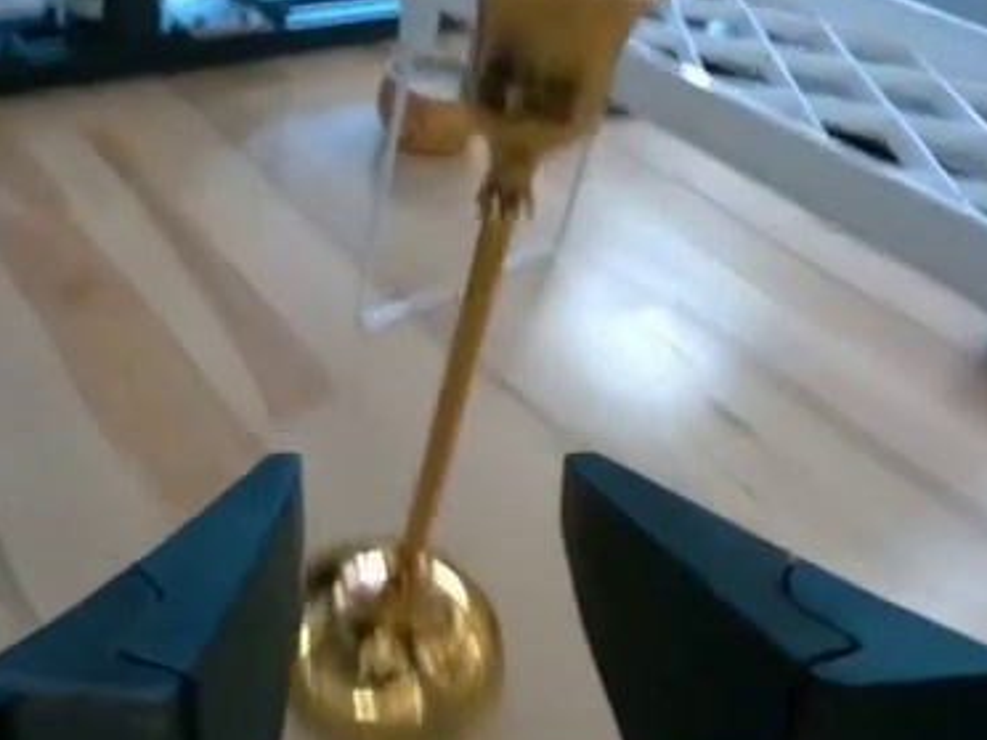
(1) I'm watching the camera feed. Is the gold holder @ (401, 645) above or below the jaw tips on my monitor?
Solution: below
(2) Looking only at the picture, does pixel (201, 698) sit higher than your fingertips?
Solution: no
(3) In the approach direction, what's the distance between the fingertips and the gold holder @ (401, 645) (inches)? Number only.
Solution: 3.9
